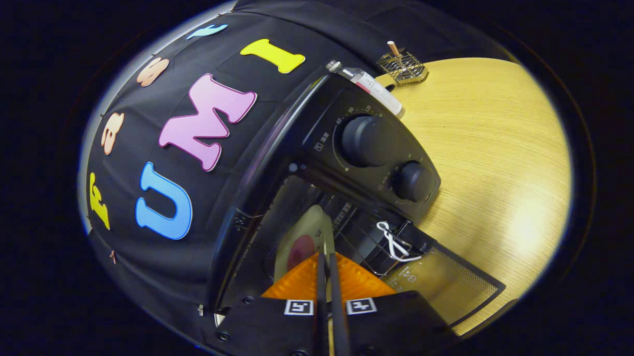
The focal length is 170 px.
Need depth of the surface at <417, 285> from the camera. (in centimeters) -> 11.9 cm
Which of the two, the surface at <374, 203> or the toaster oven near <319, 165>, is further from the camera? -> The surface at <374, 203>
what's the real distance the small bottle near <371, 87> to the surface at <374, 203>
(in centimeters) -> 27.2 cm
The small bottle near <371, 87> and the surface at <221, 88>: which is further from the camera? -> The surface at <221, 88>
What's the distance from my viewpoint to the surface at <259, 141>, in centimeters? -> 59.6 cm
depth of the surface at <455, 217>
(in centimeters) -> 13.7 cm
